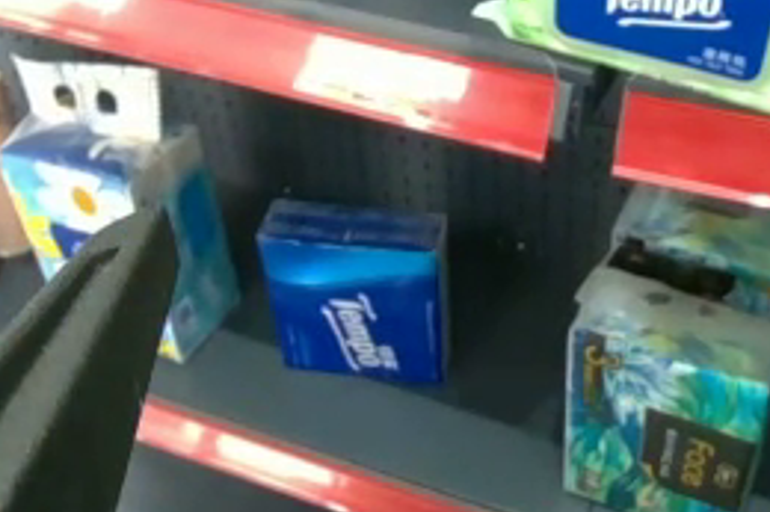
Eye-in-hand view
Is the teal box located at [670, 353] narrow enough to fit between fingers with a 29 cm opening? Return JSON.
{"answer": true}
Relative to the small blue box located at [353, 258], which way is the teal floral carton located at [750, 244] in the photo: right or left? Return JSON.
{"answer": "right"}
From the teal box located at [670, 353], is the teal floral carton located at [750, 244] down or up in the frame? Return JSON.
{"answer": "up"}
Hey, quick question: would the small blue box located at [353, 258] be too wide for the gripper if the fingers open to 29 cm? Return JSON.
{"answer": false}
